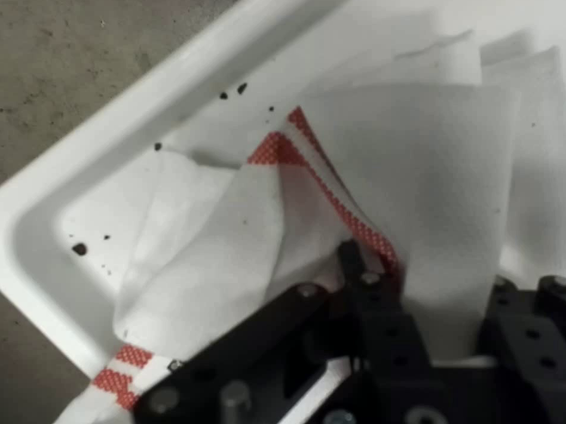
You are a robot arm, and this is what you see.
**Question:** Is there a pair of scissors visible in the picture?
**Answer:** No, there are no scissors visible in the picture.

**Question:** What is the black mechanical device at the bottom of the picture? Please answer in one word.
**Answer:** Gripper

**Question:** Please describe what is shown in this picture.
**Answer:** A black robotic gripper is positioned over white cloths, at least one with red woven trim, in a white tray containing scattered dark specks.

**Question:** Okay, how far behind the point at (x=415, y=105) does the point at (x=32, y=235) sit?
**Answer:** Close to 48 millimeters.

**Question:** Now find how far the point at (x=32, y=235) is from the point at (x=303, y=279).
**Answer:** Around 109 millimeters, point to point.

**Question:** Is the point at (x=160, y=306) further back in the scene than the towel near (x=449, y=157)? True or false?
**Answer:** True

